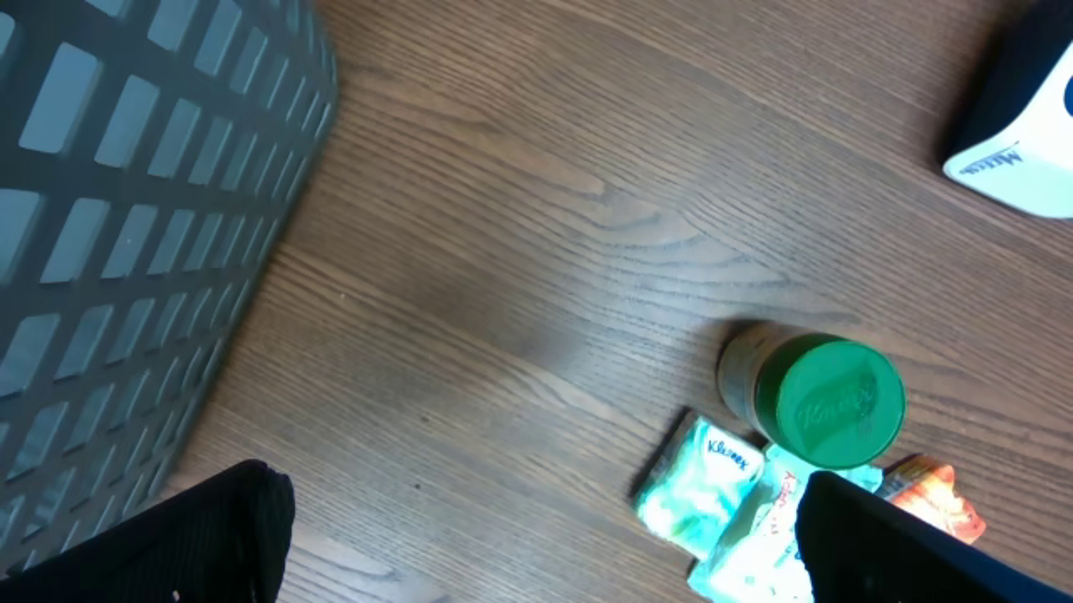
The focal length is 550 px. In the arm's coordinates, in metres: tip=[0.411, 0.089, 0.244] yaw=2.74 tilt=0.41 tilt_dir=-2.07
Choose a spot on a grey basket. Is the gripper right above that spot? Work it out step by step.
Grey basket: at (170, 92)
Where the gripper would land: (519, 337)
Offset right in the image ≈ -0.108 m
Offset up in the image ≈ 0.092 m
Image right, in the arm's axes = (cos(yaw), sin(yaw)) = (cos(2.74), sin(2.74)) = (-0.920, 0.391)
Image up, in the arm's axes = (-sin(yaw), cos(yaw)) = (-0.391, -0.920)
Move = offset right · image right + offset up · image up = -0.108 · (-0.920, 0.391) + 0.092 · (-0.391, -0.920) = (0.063, -0.127) m
New position = tip + move = (0.411, 0.089) + (0.063, -0.127) = (0.474, -0.038) m
Distance to move = √(0.063² + (-0.127)²) = 0.142 m
Lined up (within 0.02 m)? 0.142 ≥ 0.02, so no
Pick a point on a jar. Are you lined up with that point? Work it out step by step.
Jar: at (813, 387)
Where the gripper would land: (519, 337)
Offset right in the image ≈ 0.142 m
Offset up in the image ≈ -0.015 m
Image right, in the arm's axes = (cos(yaw), sin(yaw)) = (cos(2.74), sin(2.74)) = (-0.920, 0.391)
Image up, in the arm's axes = (-sin(yaw), cos(yaw)) = (-0.391, -0.920)
Move = offset right · image right + offset up · image up = 0.142 · (-0.920, 0.391) + (-0.015) · (-0.391, -0.920) = (-0.125, 0.069) m
New position = tip + move = (0.411, 0.089) + (-0.125, 0.069) = (0.286, 0.158) m
Distance to move = √((-0.125)² + 0.069²) = 0.143 m
Lined up (within 0.02 m)? 0.143 ≥ 0.02, so no
